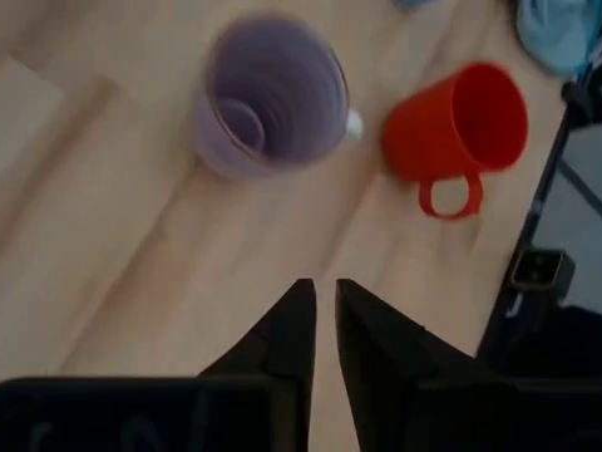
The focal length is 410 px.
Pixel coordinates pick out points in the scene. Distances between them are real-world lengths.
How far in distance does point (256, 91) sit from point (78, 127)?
0.123m

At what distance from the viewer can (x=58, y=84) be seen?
10.39 inches

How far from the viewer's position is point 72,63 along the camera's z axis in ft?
0.880

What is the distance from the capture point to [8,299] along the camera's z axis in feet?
0.803

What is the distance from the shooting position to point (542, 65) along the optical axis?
0.489 m

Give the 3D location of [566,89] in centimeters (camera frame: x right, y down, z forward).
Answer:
(32.4, -16.6, 50.1)

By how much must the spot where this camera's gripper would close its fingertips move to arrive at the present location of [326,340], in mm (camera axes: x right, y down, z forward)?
(14, 77, 233)

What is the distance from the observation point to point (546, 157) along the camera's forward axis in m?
0.483

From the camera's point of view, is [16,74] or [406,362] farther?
[16,74]

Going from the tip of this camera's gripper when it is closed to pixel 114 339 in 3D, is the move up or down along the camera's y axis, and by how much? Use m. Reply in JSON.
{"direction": "down", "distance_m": 0.057}

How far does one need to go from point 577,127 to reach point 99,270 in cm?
56.3

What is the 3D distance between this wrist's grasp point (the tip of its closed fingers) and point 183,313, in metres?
0.209

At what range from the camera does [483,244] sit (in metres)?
0.431

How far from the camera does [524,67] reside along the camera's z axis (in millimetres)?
475

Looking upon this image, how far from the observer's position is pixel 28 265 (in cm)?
25.0

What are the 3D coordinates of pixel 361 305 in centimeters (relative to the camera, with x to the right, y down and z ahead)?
(1.3, 1.7, 8.6)

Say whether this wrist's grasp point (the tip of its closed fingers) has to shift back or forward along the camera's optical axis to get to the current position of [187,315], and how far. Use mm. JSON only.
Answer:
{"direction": "forward", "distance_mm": 183}

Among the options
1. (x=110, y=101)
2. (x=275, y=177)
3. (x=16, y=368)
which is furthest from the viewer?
(x=275, y=177)

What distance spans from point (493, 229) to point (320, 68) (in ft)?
0.958

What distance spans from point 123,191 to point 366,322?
0.246m

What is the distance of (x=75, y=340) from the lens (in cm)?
26.0

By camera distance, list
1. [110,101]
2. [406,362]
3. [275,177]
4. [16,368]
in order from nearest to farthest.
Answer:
[406,362] → [16,368] → [110,101] → [275,177]

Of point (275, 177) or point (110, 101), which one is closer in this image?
point (110, 101)

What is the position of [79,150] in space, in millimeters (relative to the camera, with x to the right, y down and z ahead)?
(-148, -51, 267)

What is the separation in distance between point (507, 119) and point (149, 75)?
0.286 m

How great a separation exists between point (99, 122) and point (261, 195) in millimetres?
126

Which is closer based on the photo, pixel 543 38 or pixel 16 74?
pixel 16 74
